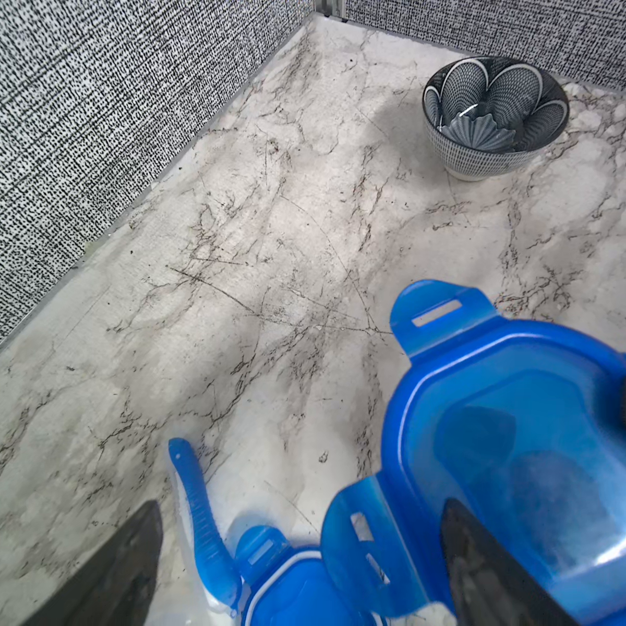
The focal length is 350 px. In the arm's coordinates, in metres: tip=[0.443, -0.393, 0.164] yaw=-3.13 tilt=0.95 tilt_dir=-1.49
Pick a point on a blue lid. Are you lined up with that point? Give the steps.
Blue lid: at (505, 433)
Spot straight below the gripper: (312, 513)
Error right in the image ≈ 0.064 m
Error up in the image ≈ 0.021 m
Image right, in the arm's axes = (cos(yaw), sin(yaw)) = (cos(-3.13), sin(-3.13)) = (-1.000, -0.012)
Image up, in the arm's axes = (-sin(yaw), cos(yaw)) = (0.012, -1.000)
Move = error right × image right + error up × image up = 0.064 × (-1.000, -0.012) + 0.021 × (0.012, -1.000) = (-0.064, -0.022) m
New position = tip + move = (0.443, -0.393) + (-0.064, -0.022) = (0.379, -0.415) m
Length of the move = √((-0.064)² + (-0.022)²) = 0.068 m
Lined up (within 0.02 m)? 0.068 ≥ 0.02, so no
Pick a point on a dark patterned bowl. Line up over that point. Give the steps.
Dark patterned bowl: at (494, 103)
Spot straight below the gripper: (312, 513)
Error right in the image ≈ 0.178 m
Error up in the image ≈ 0.316 m
Image right, in the arm's axes = (cos(yaw), sin(yaw)) = (cos(-3.13), sin(-3.13)) = (-1.000, -0.012)
Image up, in the arm's axes = (-sin(yaw), cos(yaw)) = (0.012, -1.000)
Move = error right × image right + error up × image up = 0.178 × (-1.000, -0.012) + 0.316 × (0.012, -1.000) = (-0.174, -0.318) m
New position = tip + move = (0.443, -0.393) + (-0.174, -0.318) = (0.269, -0.711) m
Length of the move = √((-0.174)² + (-0.318)²) = 0.362 m
Already lined up (within 0.02 m)? 0.362 ≥ 0.02, so no
